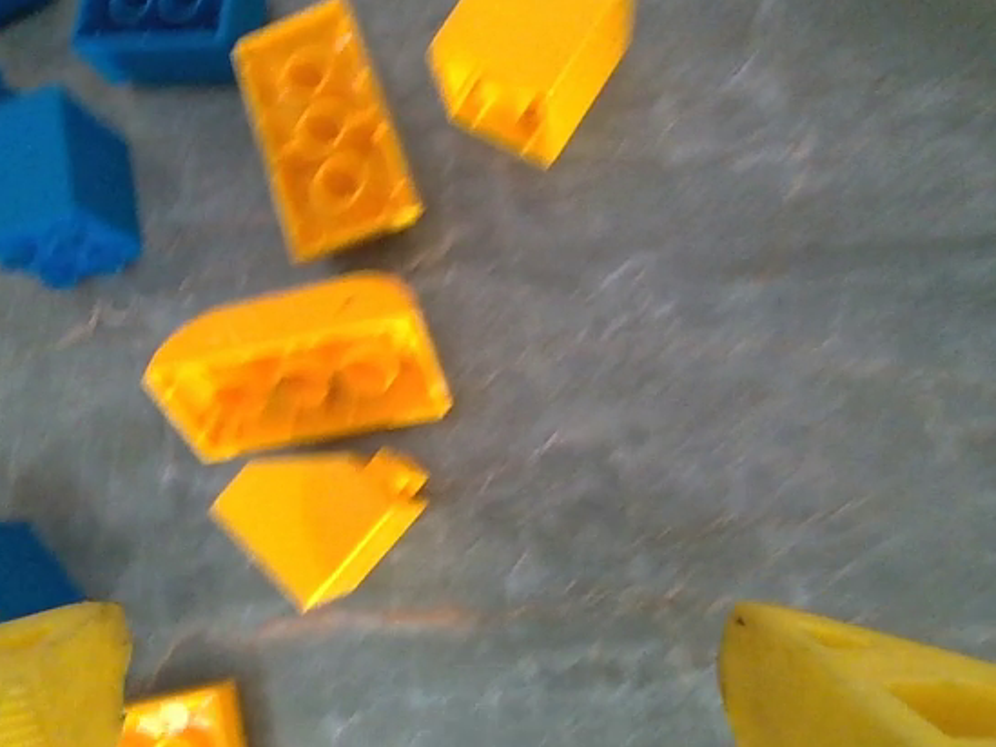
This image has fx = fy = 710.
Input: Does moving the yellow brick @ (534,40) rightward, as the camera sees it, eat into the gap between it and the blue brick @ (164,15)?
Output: No.
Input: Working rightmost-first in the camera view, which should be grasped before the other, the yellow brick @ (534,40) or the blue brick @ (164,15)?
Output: The yellow brick.
